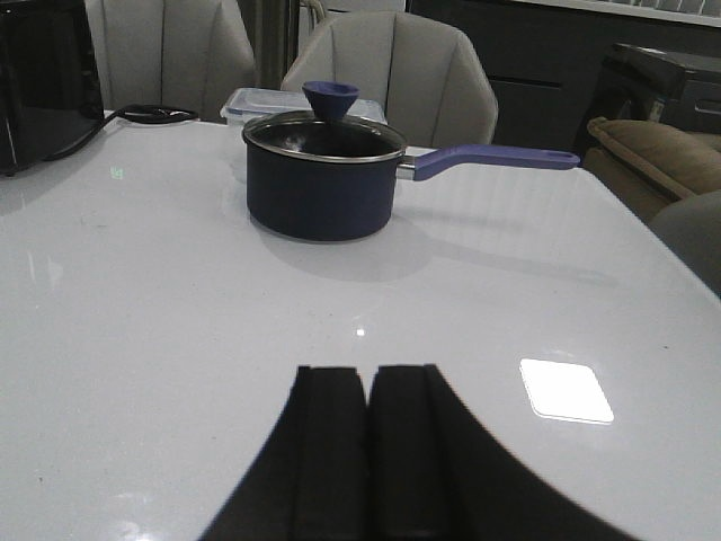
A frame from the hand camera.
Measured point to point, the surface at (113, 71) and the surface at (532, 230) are 1115 mm apart.
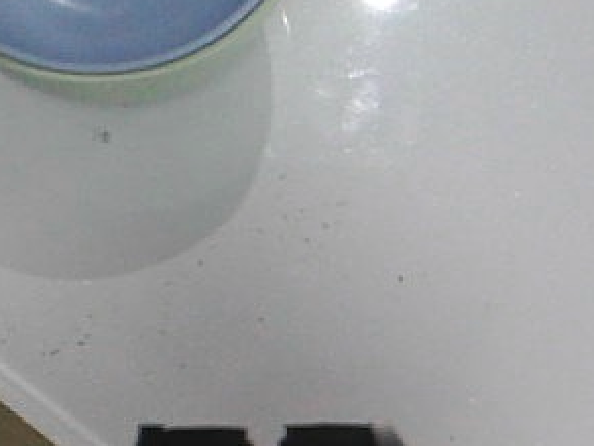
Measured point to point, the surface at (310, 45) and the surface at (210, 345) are 127 mm apart.
